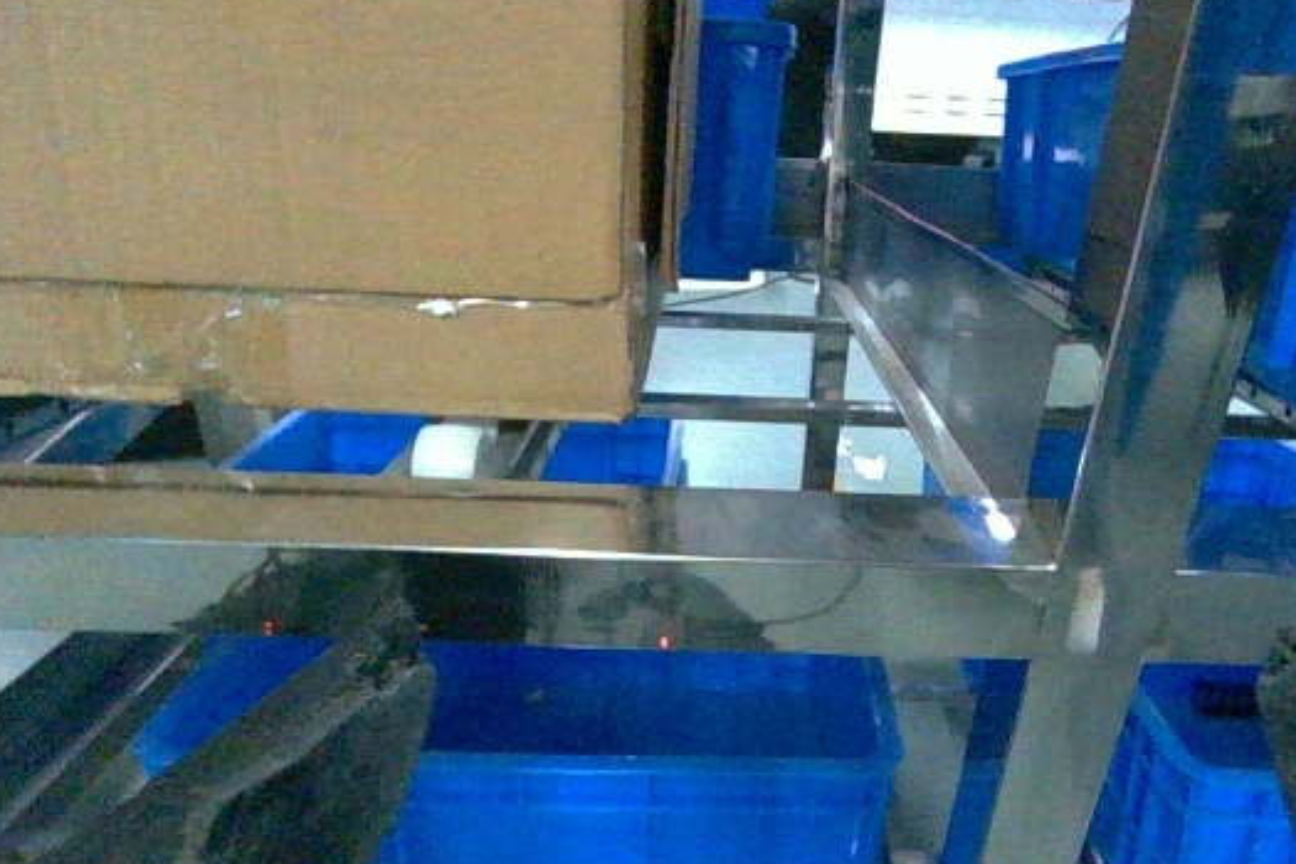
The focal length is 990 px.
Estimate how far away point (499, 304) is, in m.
0.339
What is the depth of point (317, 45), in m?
0.310
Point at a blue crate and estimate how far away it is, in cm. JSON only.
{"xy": [726, 228], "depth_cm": 74.6}
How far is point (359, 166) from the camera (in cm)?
32.2
